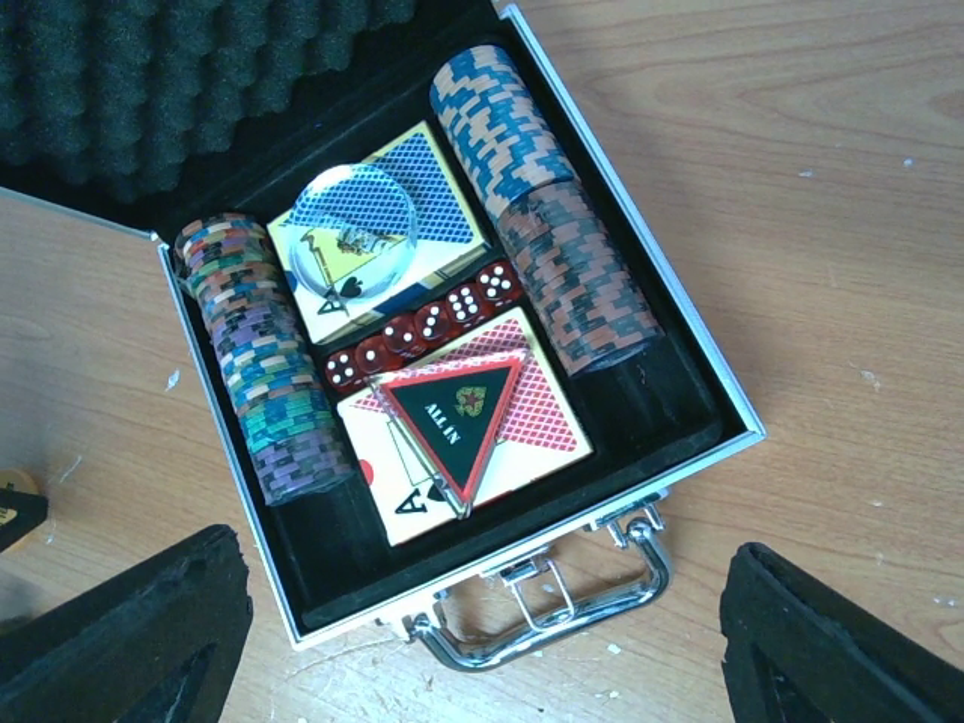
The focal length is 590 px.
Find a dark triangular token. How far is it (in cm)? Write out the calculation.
Pixel: (449, 407)
Endpoints: (422, 447), (513, 385)
Span in the image = √((513 − 422)² + (447 − 385)²) = 110 px
Actual span ≈ 4.4 cm
Depth = focal length × actual span / span in the image = 590 × 4.4 / 110 = 23.6 cm
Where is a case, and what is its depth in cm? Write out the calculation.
Pixel: (668, 413)
Endpoints: (273, 115), (577, 630)
Span in the image = √((577 − 273)² + (630 − 115)²) = 598 px
Actual span ≈ 25.7 cm
Depth = focal length × actual span / span in the image = 590 × 25.7 / 598 = 25.4 cm
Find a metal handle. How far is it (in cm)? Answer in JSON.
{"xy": [463, 655], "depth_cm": 24.0}
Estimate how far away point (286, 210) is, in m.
0.276
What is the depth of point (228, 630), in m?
0.089
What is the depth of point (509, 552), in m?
0.220
